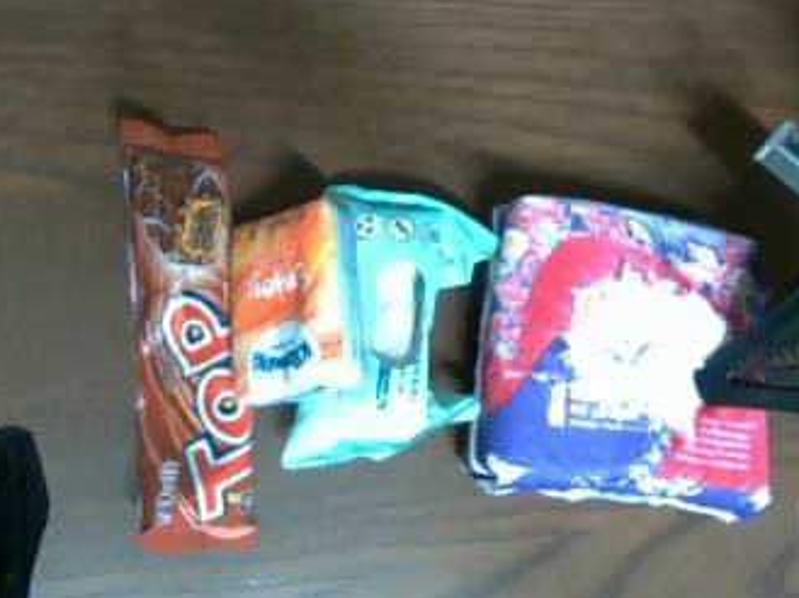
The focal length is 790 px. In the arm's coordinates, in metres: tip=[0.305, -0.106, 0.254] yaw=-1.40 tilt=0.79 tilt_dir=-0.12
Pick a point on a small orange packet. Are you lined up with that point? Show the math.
Small orange packet: at (295, 356)
Spot straight below the gripper: (245, 445)
Offset right in the picture ≈ 0.014 m
Offset up in the picture ≈ 0.034 m
Picture right, in the arm's axes = (cos(yaw), sin(yaw)) = (cos(-1.40), sin(-1.40)) = (0.170, -0.985)
Picture up, in the arm's axes = (-sin(yaw), cos(yaw)) = (0.985, 0.170)
Move = offset right * picture right + offset up * picture up = 0.014 * (0.170, -0.985) + 0.034 * (0.985, 0.170) = (0.036, -0.008) m
Target = tip + move = (0.305, -0.106) + (0.036, -0.008) = (0.341, -0.114) m
Length of the move = sqrt(0.036^2 + (-0.008)^2) = 0.037 m
Lined up (within 0.02 m)? 0.037 >= 0.02, so no
